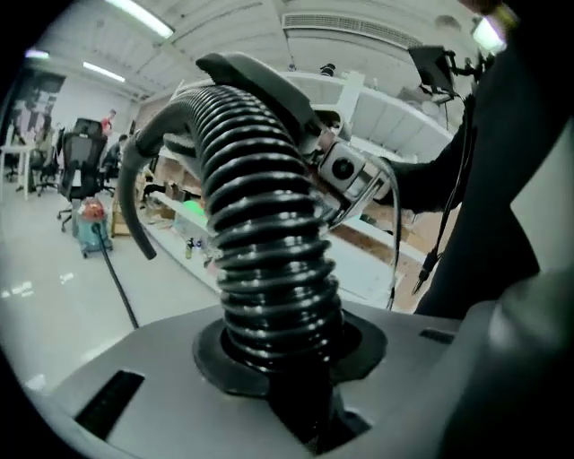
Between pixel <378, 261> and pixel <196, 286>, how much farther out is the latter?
Around 337 millimeters
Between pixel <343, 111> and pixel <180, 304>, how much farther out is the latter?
Around 179 millimeters
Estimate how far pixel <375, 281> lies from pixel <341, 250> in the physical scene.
Around 310 millimeters
